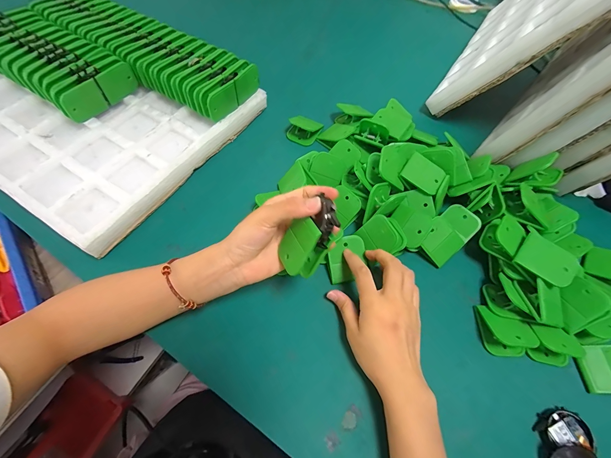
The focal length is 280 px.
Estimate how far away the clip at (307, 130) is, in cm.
46.7
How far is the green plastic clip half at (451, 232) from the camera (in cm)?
37.3
